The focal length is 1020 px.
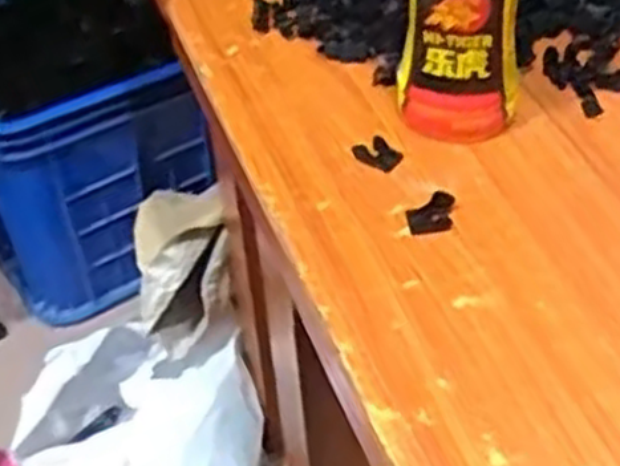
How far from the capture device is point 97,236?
1261mm

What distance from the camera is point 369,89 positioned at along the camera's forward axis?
0.616 meters

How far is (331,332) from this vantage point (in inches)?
18.56

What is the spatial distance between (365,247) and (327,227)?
0.025 m

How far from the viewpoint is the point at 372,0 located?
651 millimetres

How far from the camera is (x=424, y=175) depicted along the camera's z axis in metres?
0.555

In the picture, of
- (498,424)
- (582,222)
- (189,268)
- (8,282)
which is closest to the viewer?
(498,424)

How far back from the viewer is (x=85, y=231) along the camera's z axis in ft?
4.108

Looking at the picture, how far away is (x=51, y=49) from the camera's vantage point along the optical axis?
4.408ft

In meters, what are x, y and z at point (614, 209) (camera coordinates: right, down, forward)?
(0.163, -0.013, 0.534)

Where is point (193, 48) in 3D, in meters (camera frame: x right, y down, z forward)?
(-0.074, -0.118, 0.665)

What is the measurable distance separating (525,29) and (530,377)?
11.05 inches

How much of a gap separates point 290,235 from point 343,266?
3.6cm

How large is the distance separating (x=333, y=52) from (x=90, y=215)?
26.07 inches

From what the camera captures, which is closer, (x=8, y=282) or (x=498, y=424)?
(x=498, y=424)

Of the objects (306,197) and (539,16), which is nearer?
(306,197)

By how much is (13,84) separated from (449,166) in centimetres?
87.3

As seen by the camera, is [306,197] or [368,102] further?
[368,102]

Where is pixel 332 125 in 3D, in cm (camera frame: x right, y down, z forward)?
(1.3, -6.2, 58.6)

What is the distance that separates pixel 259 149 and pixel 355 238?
9.6 cm

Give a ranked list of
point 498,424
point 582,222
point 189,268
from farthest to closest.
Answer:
point 189,268 → point 582,222 → point 498,424

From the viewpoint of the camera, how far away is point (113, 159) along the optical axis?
47.32 inches

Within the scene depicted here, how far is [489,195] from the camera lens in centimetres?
54.4
